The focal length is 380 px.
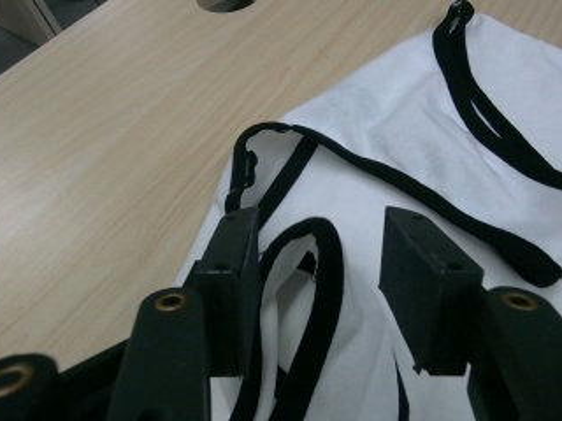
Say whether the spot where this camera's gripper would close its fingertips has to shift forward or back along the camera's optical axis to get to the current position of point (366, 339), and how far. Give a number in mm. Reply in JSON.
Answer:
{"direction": "forward", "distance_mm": 35}

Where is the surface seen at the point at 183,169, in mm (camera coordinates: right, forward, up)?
(-52, 204, 22)

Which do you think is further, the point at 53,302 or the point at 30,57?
the point at 30,57

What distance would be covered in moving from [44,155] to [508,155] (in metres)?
0.25

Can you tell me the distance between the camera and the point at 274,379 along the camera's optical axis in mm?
144

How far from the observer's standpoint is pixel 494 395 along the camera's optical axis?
0.06 meters

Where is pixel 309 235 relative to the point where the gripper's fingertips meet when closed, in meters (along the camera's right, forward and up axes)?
(0.001, 0.060, -0.004)

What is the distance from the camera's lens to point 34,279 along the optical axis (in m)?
0.18

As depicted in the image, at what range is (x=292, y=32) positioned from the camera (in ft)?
0.85

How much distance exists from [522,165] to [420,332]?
140 mm

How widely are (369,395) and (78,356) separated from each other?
0.385ft

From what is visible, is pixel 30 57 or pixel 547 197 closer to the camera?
pixel 547 197

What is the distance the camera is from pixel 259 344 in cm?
15.1

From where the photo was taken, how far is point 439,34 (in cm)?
22.8

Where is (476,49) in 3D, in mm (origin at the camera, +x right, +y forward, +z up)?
(119, 227, 98)

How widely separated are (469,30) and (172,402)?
26.6cm

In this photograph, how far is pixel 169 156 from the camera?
209mm

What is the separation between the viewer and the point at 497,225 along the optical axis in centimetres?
16.6

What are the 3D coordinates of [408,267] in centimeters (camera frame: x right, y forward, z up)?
(2.9, 8.6, -1.3)

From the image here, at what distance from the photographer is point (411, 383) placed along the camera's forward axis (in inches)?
5.44

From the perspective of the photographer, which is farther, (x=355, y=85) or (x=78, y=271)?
(x=355, y=85)

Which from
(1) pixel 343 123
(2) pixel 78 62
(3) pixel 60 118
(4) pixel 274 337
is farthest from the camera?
(2) pixel 78 62

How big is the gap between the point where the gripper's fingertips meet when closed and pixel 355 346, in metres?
0.06

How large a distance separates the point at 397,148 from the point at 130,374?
16.6cm

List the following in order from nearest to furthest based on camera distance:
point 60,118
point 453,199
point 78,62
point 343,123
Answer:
point 453,199, point 343,123, point 60,118, point 78,62

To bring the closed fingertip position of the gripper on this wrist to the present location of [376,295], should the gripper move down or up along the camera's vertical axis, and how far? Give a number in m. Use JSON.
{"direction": "down", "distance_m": 0.028}
